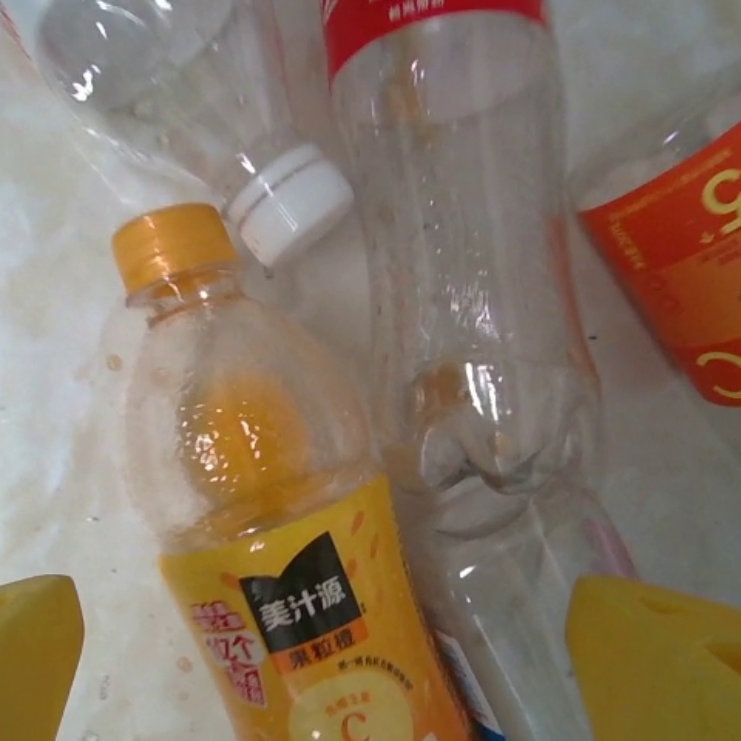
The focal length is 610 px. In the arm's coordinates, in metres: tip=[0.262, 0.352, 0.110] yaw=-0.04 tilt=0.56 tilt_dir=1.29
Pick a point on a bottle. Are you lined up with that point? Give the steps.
Bottle: pixel (255, 479)
Spot straight below the gripper: (299, 559)
Gap right in the image ≈ -0.010 m
Gap up in the image ≈ 0.017 m
Image right, in the arm's axes = (cos(yaw), sin(yaw)) = (cos(-0.04), sin(-0.04)) = (0.999, -0.040)
Image up, in the arm's axes = (-sin(yaw), cos(yaw)) = (0.040, 0.999)
Move = gap right × image right + gap up × image up = -0.010 × (0.999, -0.040) + 0.017 × (0.040, 0.999) = (-0.009, 0.017) m
New position = tip + move = (0.262, 0.352) + (-0.009, 0.017) = (0.253, 0.369) m
Length of the move = √((-0.009)² + 0.017²) = 0.019 m
Lined up (within 0.02 m)? 0.019 < 0.02, so yes
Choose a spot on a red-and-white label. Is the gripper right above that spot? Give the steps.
Red-and-white label: pixel (351, 22)
Spot straight below the gripper: (299, 559)
Gap right in the image ≈ 0.015 m
Gap up in the image ≈ 0.133 m
Image right, in the arm's axes = (cos(yaw), sin(yaw)) = (cos(-0.04), sin(-0.04)) = (0.999, -0.040)
Image up, in the arm's axes = (-sin(yaw), cos(yaw)) = (0.040, 0.999)
Move = gap right × image right + gap up × image up = 0.015 × (0.999, -0.040) + 0.133 × (0.040, 0.999) = (0.020, 0.132) m
New position = tip + move = (0.262, 0.352) + (0.020, 0.132) = (0.282, 0.484) m
Length of the move = √(0.020² + 0.132²) = 0.134 m
Lined up (within 0.02 m)? 0.134 ≥ 0.02, so no
